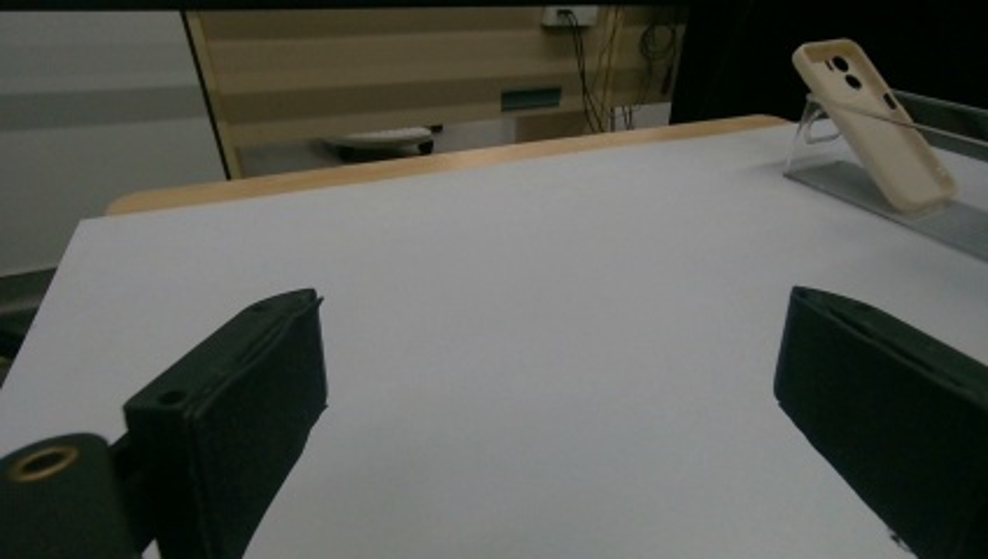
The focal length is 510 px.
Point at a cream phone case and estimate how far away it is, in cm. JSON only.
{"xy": [902, 166], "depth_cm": 40.9}
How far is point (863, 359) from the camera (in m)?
0.077
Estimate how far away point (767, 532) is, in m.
0.180
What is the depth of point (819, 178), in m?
0.453
